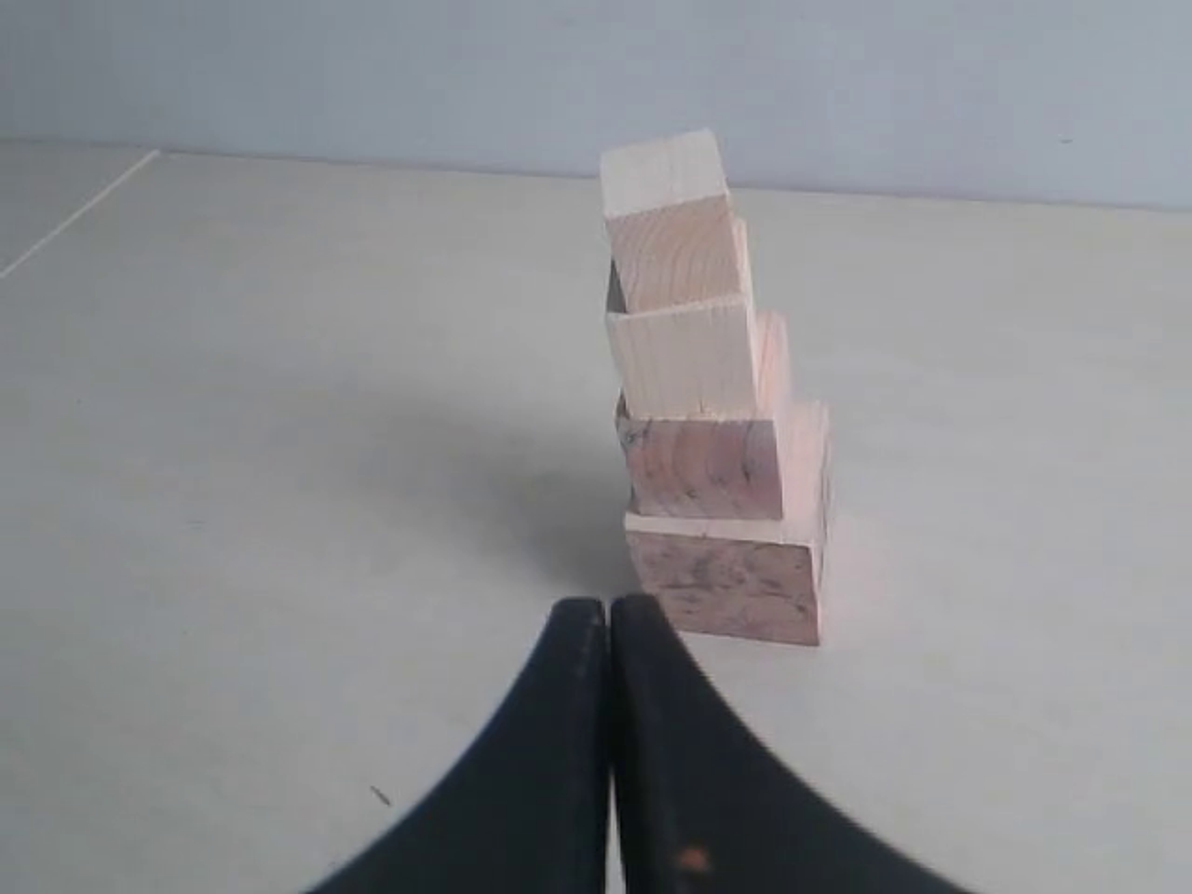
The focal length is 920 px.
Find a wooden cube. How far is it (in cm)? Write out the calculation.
Position in the image: (667, 205)
Endpoints: (652, 142), (689, 301)
Apparent size = √((689 − 652)² + (301 − 142)²) = 163 px
True size ≈ 5.4 cm
Distance = focal length × true size / apparent size = 920 × 5.4 / 163 = 30.5 cm
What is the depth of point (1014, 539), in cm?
43.1
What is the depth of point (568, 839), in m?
0.069
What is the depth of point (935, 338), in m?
0.528
